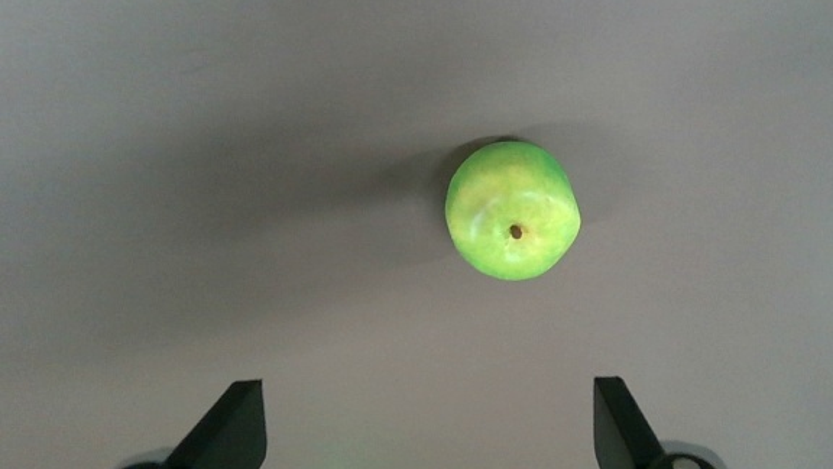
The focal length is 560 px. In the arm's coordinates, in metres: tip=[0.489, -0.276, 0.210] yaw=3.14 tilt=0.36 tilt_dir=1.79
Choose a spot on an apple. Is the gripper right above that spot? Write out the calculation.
Apple: at (514, 209)
Where the gripper would land: (416, 127)
Gap right in the picture ≈ 0.053 m
Gap up in the picture ≈ -0.028 m
Picture right, in the arm's axes = (cos(yaw), sin(yaw)) = (cos(3.14), sin(3.14)) = (-1.000, 0.002)
Picture up, in the arm's axes = (-sin(yaw), cos(yaw)) = (-0.002, -1.000)
Move = gap right × picture right + gap up × picture up = 0.053 × (-1.000, 0.002) + (-0.028) × (-0.002, -1.000) = (-0.053, 0.028) m
Target = tip + move = (0.489, -0.276) + (-0.053, 0.028) = (0.436, -0.248) m
Distance to move = √((-0.053)² + 0.028²) = 0.060 m
Lined up (within 0.02 m)? 0.060 ≥ 0.02, so no
